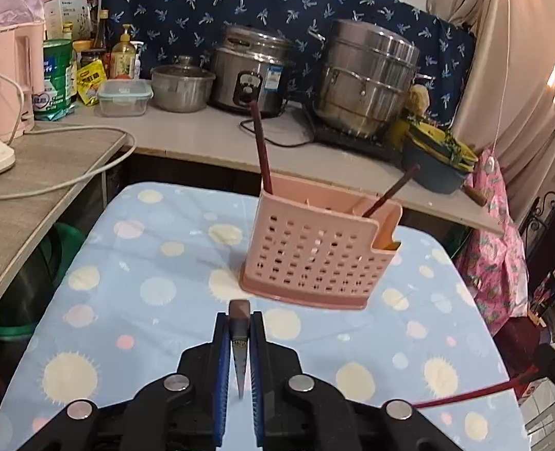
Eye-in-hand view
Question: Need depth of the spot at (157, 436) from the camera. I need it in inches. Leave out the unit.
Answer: 2.1

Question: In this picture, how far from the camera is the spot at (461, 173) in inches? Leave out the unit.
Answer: 30.7

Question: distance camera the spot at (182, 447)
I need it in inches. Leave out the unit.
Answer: 2.5

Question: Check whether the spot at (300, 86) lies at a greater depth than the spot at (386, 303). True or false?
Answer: true

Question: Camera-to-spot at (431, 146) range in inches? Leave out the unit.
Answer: 30.5

